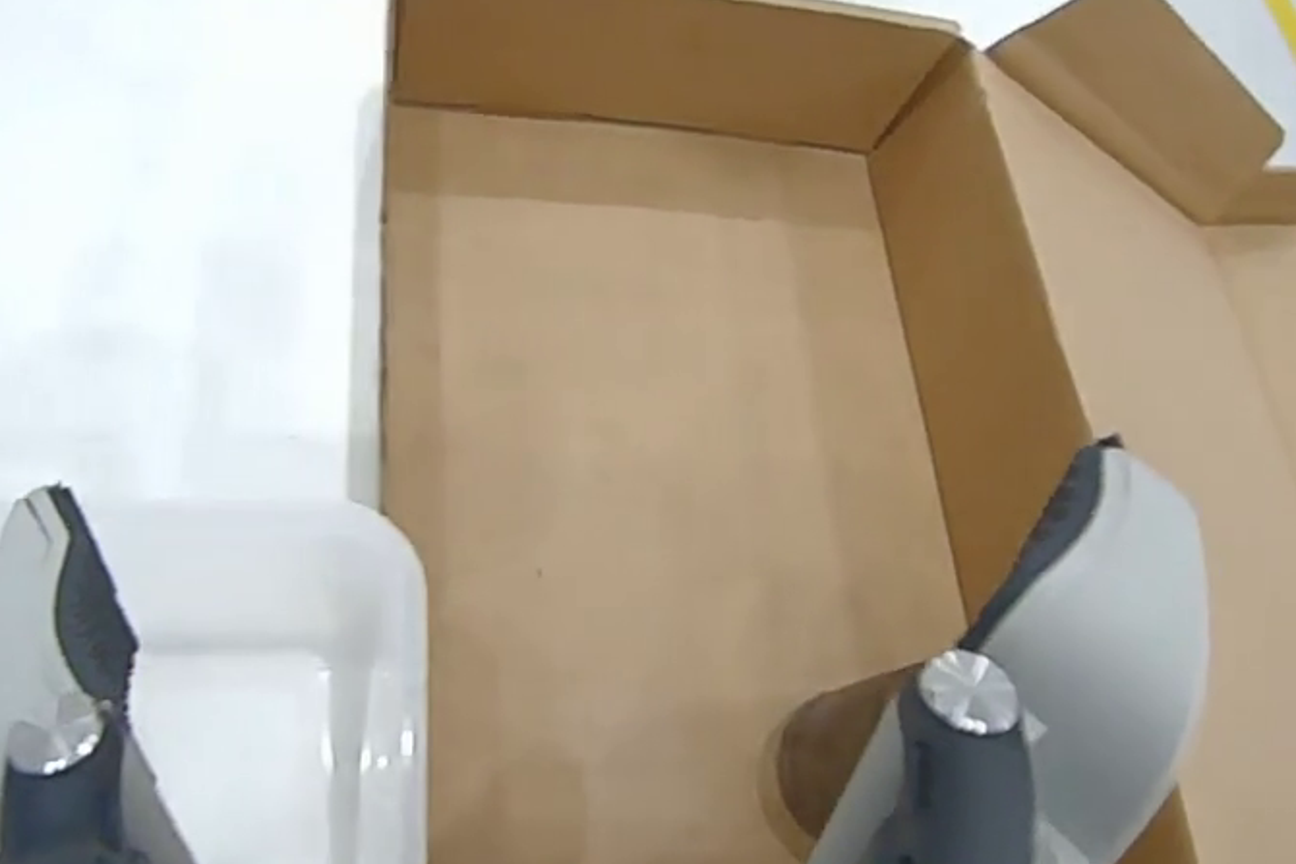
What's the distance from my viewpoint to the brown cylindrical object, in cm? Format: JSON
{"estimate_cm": 26.8}
